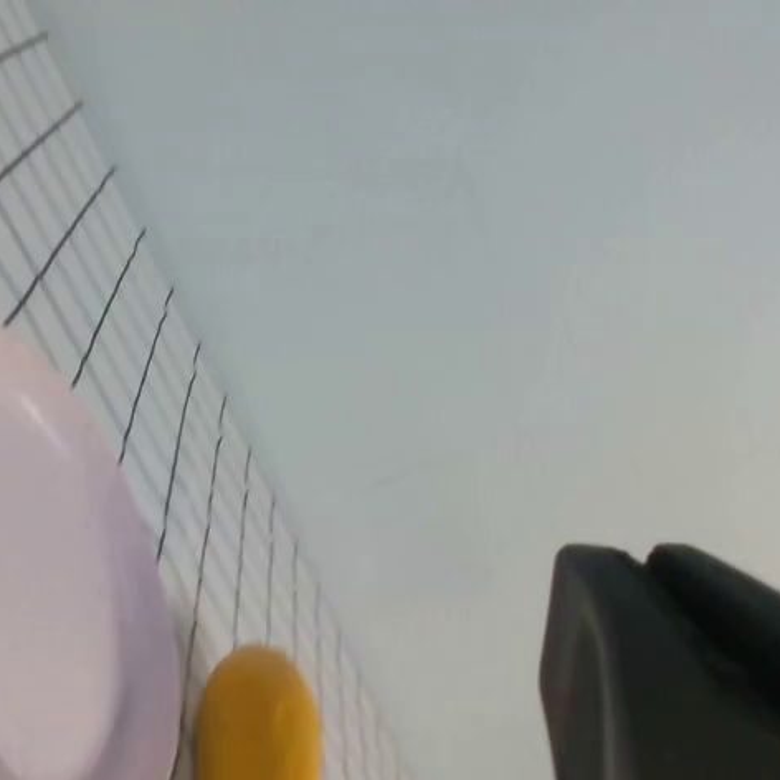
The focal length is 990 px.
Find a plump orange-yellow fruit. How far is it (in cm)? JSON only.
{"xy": [256, 739], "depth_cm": 43.9}
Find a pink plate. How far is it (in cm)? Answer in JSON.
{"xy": [22, 595], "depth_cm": 35.6}
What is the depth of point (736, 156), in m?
0.692
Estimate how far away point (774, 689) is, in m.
0.082
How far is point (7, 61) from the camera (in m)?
0.586
